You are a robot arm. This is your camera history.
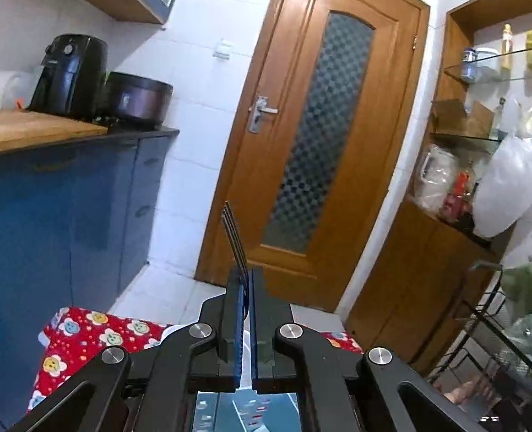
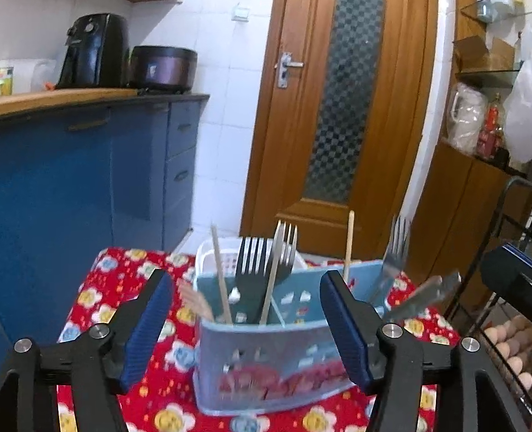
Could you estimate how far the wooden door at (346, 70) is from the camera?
122.2 cm.
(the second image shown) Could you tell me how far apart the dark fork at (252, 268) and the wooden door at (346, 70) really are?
131.0 cm.
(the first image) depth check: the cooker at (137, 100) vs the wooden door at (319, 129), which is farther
The wooden door.
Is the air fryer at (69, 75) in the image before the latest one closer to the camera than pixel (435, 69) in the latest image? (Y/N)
Y.
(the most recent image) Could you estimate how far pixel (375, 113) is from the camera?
129.2 cm.
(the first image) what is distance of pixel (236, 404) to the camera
23.5 cm.
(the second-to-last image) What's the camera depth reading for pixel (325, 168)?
140.5 cm.
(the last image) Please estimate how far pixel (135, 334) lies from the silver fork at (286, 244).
18.0 cm.
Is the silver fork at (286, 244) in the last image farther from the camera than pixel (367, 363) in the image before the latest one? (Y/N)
Y.
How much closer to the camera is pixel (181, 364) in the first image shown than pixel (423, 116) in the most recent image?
119.5 cm.
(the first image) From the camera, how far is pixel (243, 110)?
129.5 cm.
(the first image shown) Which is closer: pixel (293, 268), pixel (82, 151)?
Pixel (82, 151).
